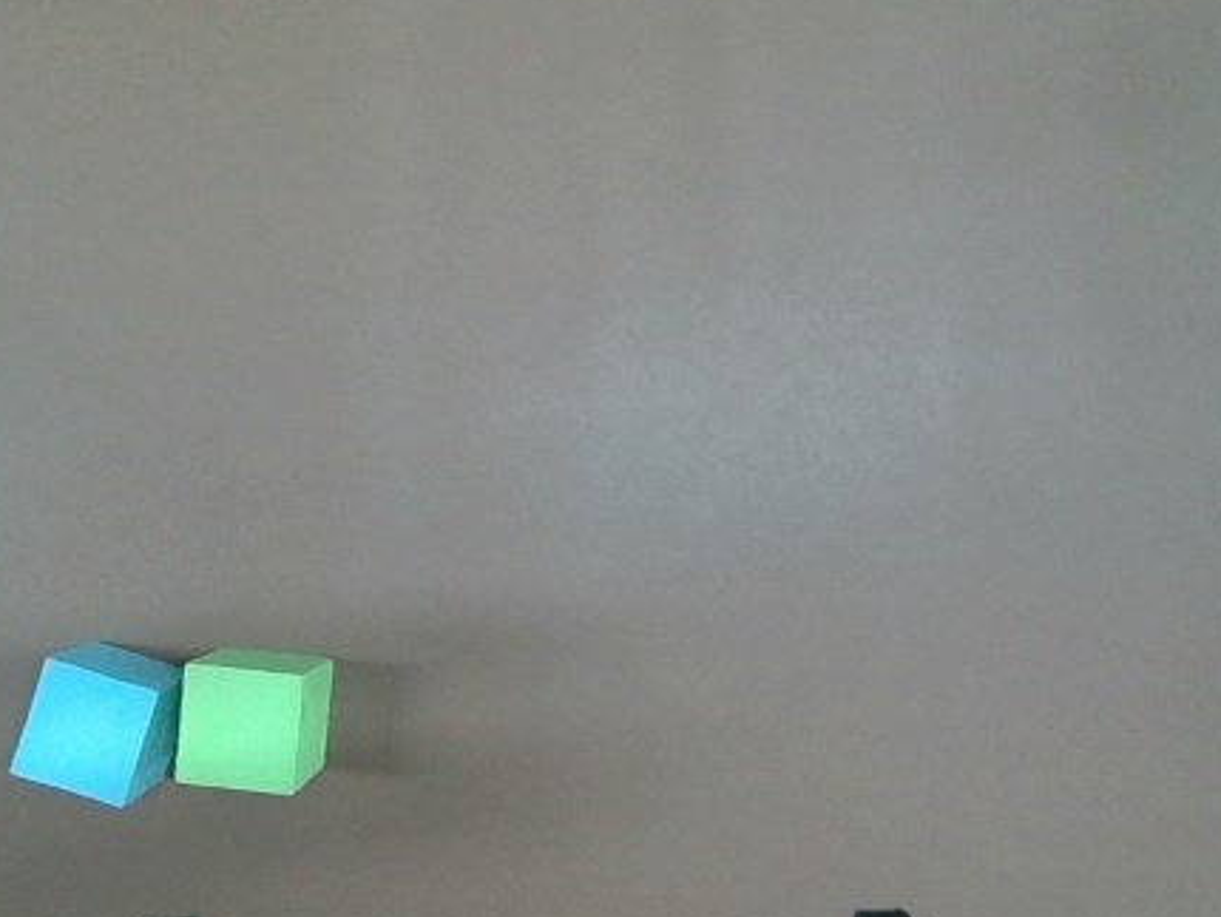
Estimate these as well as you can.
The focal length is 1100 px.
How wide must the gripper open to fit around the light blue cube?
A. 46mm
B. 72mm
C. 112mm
B
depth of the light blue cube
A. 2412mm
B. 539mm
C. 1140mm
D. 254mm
B
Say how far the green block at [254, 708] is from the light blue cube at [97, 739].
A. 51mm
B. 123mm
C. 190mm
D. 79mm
D
